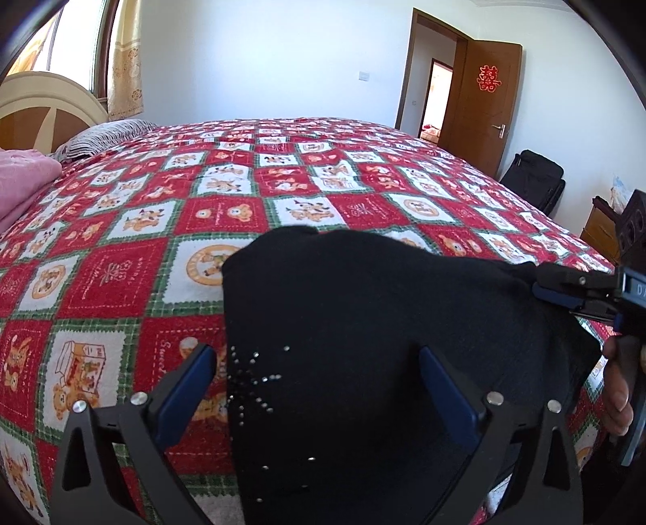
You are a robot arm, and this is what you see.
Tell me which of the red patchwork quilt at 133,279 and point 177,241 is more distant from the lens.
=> point 177,241
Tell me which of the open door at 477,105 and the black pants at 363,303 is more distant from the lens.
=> open door
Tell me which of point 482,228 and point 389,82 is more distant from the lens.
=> point 389,82
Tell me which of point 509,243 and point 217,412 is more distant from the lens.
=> point 509,243
